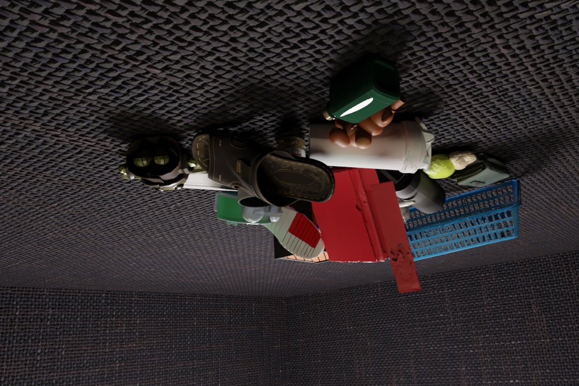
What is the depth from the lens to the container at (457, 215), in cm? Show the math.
Edge pixels: (407, 234), (520, 205)
Physical span across the view ≈ 29.6 cm
Span in the image = √((520 − 407)² + (234 − 205)²) = 117 px
Focal length ≈ 490 px
Distance = focal length × physical span ÷ span in the image = 490 × 29.6 ÷ 117 = 124.0 cm
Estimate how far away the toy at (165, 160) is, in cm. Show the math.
Edge pixels: (127, 149), (202, 171)
Physical span across the view ≈ 14.4 cm
Span in the image = √((202 − 127)² + (171 − 149)²) = 78 px
Distance = focal length × physical span ÷ span in the image = 490 × 14.4 ÷ 78 = 90.5 cm
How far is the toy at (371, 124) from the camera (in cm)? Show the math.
Edge pixels: (331, 129), (403, 104)
Physical span across the view ≈ 12.1 cm
Span in the image = √((403 − 331)² + (129 − 104)²) = 76 px
Distance = focal length × physical span ÷ span in the image = 490 × 12.1 ÷ 76 = 78.0 cm
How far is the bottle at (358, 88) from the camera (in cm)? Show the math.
Edge pixels: (325, 115), (398, 73)
Physical span across the view ≈ 12.4 cm
Span in the image = √((398 − 325)² + (115 − 73)²) = 84 px
Distance = focal length × physical span ÷ span in the image = 490 × 12.4 ÷ 84 = 72.3 cm
